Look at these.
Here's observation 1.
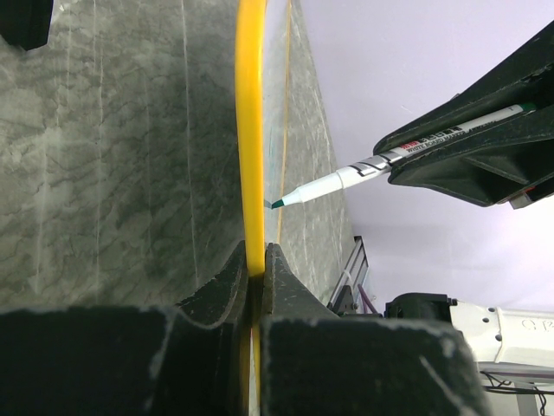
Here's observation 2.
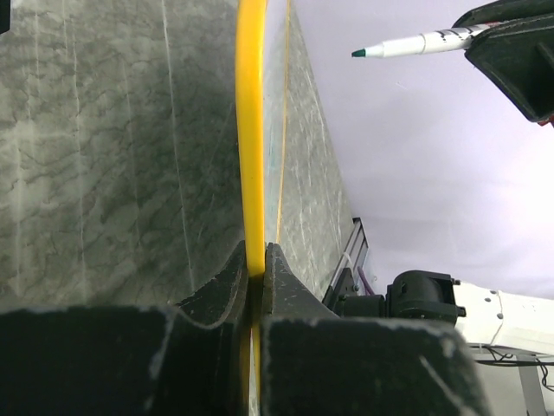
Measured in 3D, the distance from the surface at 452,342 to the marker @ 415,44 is 167 mm.
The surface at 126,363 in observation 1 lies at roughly 31 mm from the camera.
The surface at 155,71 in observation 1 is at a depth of 235 mm.
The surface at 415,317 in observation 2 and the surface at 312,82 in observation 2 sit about 426 mm from each other.
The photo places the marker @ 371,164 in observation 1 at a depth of 161 mm.
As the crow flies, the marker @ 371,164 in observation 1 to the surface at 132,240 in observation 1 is 139 mm.
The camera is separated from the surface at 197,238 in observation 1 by 248 mm.
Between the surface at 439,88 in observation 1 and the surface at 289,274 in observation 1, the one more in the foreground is the surface at 289,274 in observation 1.
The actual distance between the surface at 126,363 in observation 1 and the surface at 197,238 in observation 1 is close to 222 mm.
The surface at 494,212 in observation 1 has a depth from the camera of 628 mm.
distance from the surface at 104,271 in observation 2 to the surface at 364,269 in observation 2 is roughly 583 mm
